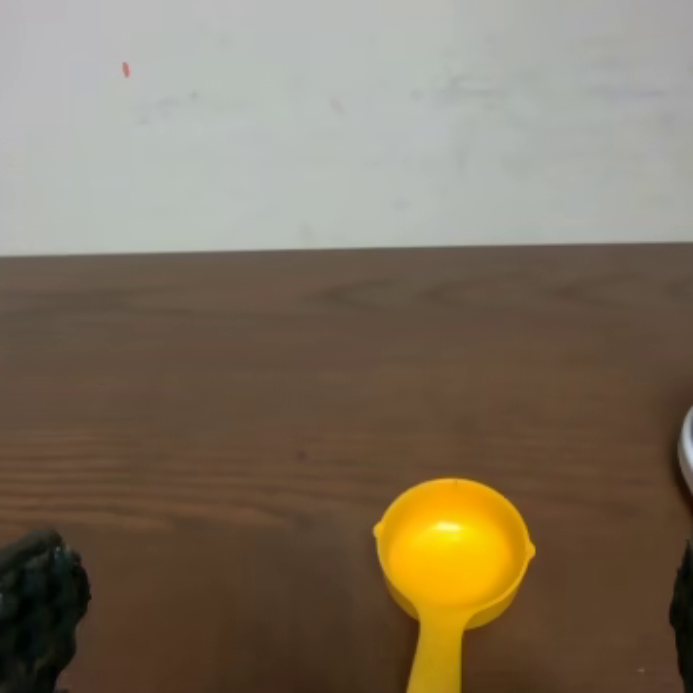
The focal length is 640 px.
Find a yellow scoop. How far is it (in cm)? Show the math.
Pixel: (454, 547)
Opposite edges: (396, 599), (523, 575)
Apparent size = √((523 − 396)² + (599 − 575)²) = 129 px
True size ≈ 5.4 cm
Distance = focal length × true size / apparent size = 640 × 5.4 / 129 = 26.8 cm
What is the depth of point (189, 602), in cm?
28.3
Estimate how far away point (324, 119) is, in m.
0.55
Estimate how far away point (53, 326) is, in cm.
49.4
